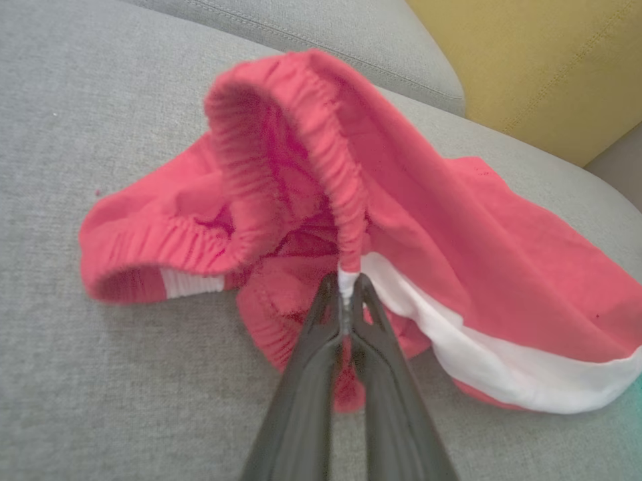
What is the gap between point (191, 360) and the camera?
0.115m

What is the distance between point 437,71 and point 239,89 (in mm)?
586

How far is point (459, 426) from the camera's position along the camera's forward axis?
13.9cm

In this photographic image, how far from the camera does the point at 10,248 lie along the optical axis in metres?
0.115

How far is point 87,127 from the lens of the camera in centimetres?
15.7

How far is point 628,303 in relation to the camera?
0.174 meters

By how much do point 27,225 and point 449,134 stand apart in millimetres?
322

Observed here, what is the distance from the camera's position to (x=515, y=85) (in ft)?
1.833

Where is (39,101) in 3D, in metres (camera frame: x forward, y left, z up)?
(0.157, 0.130, 0.064)

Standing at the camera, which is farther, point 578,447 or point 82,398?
point 578,447

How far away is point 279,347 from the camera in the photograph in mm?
112

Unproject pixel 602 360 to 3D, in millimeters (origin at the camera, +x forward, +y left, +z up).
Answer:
(156, -149, -63)

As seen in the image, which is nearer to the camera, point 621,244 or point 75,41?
point 75,41

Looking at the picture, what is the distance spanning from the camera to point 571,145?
2.012ft

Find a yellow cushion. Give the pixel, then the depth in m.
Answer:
(572, 66), 0.492 m

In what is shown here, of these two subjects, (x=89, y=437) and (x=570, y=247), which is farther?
(x=570, y=247)

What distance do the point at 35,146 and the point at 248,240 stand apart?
117mm

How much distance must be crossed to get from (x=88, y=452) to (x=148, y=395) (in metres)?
0.020
